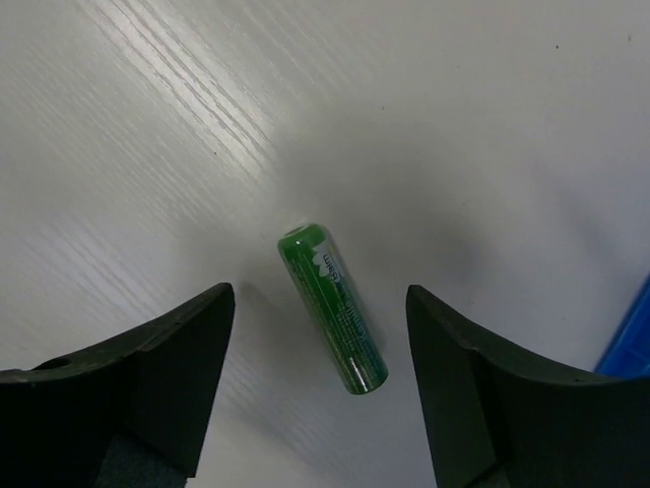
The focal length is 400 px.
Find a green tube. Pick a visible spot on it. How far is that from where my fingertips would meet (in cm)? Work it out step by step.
Where the fingertips would meet: pixel (318, 292), depth ~ 14.9 cm
Green tube: pixel (308, 249), depth ~ 14.2 cm
Forward = object depth - fingertip depth = 14.2 - 14.9 = -0.7 cm
Right of the fingertips ~ -0.3 cm
Down from the fingertips ~ -1.6 cm
Total distance = sqrt(forward**2 + right**2 + down**2) = sqrt((-0.7)**2 + (-0.3)**2 + (-1.6)**2) = 1.8 cm
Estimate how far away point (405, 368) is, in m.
0.173
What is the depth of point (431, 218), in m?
0.160
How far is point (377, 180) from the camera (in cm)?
15.5
